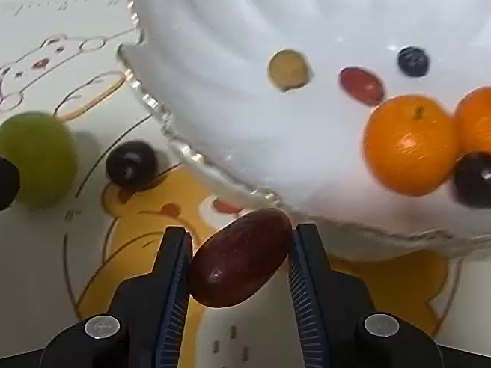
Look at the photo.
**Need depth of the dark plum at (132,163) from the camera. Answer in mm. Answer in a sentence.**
The dark plum at (132,163) is at a depth of 222 mm.

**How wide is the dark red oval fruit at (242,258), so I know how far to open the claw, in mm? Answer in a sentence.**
The dark red oval fruit at (242,258) has a width of 18 mm.

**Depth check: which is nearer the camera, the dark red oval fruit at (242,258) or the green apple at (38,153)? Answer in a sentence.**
Looking at the dark red oval fruit at (242,258) and the green apple at (38,153), the camera sits closer to the dark red oval fruit.

